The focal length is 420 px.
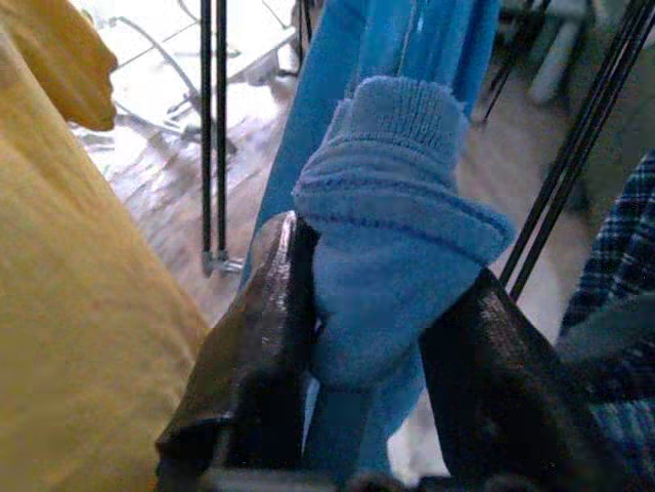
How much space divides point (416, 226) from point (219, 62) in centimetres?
69.5

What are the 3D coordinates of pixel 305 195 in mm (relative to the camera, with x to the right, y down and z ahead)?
(-4, -8, 72)

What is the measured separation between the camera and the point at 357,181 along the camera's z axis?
0.07m

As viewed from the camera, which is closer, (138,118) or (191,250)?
(191,250)

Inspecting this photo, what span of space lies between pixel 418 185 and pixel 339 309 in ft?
0.08

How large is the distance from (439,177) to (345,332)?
0.098ft

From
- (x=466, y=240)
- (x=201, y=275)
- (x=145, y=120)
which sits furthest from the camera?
(x=145, y=120)

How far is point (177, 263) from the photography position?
0.86m

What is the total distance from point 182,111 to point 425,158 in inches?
45.35

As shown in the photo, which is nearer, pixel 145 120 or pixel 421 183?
pixel 421 183

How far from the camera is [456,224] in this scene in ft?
0.20

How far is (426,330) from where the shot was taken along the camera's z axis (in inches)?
2.81

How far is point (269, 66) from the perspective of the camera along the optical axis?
114.3 centimetres

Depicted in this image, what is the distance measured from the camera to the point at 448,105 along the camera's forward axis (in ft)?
0.25

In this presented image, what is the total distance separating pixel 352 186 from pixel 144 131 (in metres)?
1.13

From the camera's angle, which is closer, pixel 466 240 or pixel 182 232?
pixel 466 240

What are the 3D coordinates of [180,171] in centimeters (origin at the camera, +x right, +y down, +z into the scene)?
(-35.0, -17.4, 99.4)

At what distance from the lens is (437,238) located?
0.06m

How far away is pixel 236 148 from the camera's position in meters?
1.03

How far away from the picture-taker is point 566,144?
0.63 meters

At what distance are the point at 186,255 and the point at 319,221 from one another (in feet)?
2.82

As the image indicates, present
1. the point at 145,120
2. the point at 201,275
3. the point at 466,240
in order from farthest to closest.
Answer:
the point at 145,120, the point at 201,275, the point at 466,240

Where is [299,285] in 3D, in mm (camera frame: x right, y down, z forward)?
(-4, 7, 66)
